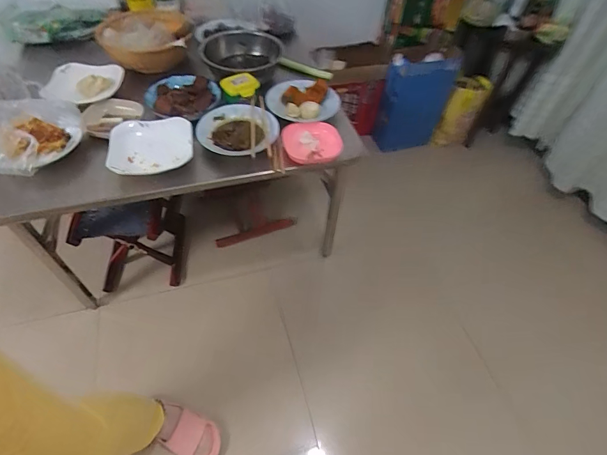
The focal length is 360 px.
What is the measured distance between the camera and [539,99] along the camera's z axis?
5.389 ft

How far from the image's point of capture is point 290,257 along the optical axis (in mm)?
1479

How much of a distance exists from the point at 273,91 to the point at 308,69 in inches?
9.49

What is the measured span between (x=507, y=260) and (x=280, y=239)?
119.6 centimetres

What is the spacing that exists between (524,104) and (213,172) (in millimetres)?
1551

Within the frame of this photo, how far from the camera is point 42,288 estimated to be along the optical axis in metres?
1.81

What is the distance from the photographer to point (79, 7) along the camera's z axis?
126.4 centimetres

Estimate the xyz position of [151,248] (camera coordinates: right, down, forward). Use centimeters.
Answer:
(-53.9, 7.6, 128.4)

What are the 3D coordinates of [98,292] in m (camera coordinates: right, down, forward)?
(-0.749, 0.237, 1.327)

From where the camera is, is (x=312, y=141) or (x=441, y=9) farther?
(x=441, y=9)

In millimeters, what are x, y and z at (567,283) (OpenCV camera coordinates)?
(1186, 252, 1631)

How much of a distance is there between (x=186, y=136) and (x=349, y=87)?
3.095ft

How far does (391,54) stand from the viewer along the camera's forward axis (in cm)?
157.5

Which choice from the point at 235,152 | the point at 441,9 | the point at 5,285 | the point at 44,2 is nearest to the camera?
the point at 235,152

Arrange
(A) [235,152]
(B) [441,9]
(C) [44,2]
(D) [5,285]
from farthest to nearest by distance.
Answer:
(D) [5,285]
(B) [441,9]
(C) [44,2]
(A) [235,152]

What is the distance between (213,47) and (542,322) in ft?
5.72

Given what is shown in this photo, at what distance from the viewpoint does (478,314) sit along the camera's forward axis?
72.21 inches

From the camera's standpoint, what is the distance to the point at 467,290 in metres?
1.95

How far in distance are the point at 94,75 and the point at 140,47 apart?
0.16 m

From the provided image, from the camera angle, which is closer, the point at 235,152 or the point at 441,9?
the point at 235,152

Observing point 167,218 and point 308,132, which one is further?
point 167,218

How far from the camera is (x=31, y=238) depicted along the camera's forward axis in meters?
0.95

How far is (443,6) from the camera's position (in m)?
1.47
